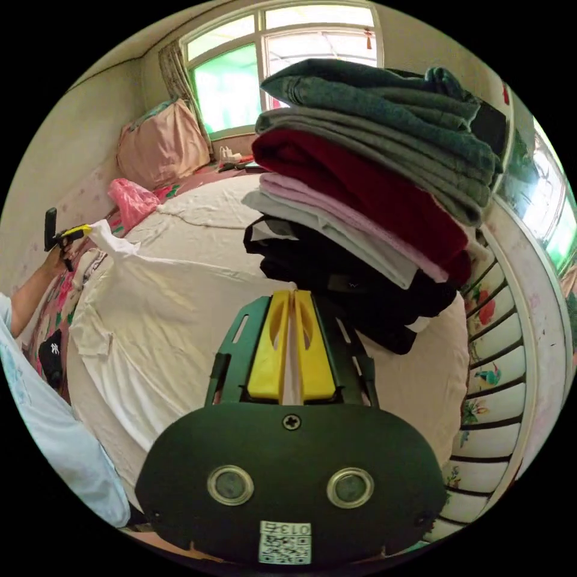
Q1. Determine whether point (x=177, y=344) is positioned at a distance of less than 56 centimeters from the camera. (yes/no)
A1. Yes.

